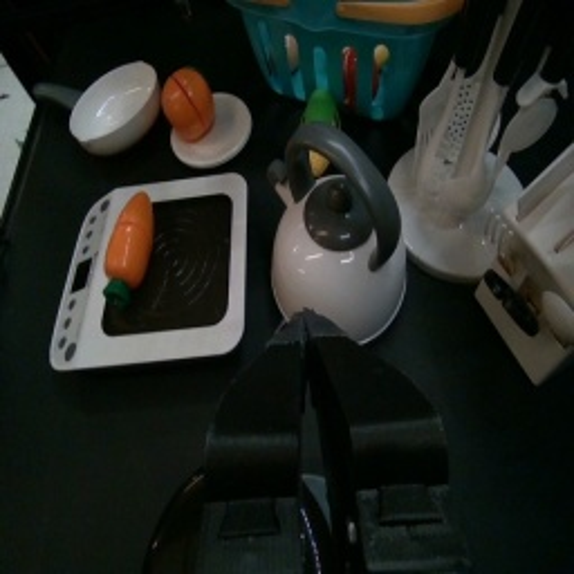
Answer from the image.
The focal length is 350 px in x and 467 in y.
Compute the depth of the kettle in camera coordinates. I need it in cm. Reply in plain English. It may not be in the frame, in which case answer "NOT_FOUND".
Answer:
From where the picture was taken, the kettle is about 26.6 cm away.
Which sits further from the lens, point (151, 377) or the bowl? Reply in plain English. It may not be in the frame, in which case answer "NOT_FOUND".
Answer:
Between the bowl and point (151, 377), the object deeper in the scene is the bowl.
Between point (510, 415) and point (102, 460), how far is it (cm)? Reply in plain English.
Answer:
Measured in 3D, the distance from point (102, 460) to point (510, 415) is 30.9 cm.
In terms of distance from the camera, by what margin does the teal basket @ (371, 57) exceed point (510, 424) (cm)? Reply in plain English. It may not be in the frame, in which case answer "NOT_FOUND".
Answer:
Behind point (510, 424), at a greater camera distance, sits the teal basket @ (371, 57), by 9.8 cm.
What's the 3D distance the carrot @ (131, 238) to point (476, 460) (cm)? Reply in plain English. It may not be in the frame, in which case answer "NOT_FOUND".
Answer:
The carrot @ (131, 238) and point (476, 460) are 30.3 cm apart.
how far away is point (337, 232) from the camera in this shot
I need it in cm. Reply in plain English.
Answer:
The range from the camera to point (337, 232) is 26.7 cm.
